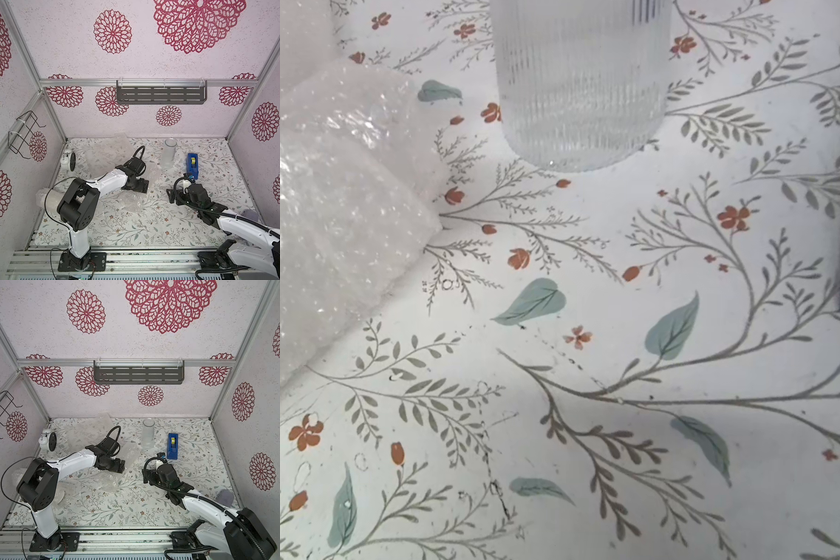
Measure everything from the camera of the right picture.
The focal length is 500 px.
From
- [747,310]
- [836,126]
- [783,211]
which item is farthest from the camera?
[836,126]

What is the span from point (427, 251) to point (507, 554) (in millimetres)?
145

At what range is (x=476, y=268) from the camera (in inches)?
9.90

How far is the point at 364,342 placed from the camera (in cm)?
23.3

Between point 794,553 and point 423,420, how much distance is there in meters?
0.143

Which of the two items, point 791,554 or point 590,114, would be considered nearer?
point 791,554

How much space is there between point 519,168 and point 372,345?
0.401ft

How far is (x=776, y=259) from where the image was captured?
0.797 feet

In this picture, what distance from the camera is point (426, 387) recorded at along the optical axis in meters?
0.220

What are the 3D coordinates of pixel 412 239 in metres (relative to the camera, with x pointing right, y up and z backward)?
(-0.072, 0.019, -0.232)

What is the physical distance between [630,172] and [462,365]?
126 mm

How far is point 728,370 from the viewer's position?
0.719 ft

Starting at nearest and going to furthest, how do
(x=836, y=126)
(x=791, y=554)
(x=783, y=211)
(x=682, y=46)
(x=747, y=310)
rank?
(x=791, y=554) → (x=747, y=310) → (x=783, y=211) → (x=836, y=126) → (x=682, y=46)

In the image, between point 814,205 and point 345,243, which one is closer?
point 345,243

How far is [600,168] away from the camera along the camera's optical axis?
0.275m

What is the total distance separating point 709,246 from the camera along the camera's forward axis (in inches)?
9.80

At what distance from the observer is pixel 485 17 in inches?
13.97

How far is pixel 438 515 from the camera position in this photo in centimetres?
19.1

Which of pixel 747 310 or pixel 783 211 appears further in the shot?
pixel 783 211

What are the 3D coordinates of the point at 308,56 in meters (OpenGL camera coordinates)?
(-0.193, 0.161, -0.359)

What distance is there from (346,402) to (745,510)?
169 mm

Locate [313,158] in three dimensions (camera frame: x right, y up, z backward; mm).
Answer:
(-103, 48, -193)

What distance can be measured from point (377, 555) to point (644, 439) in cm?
11.6
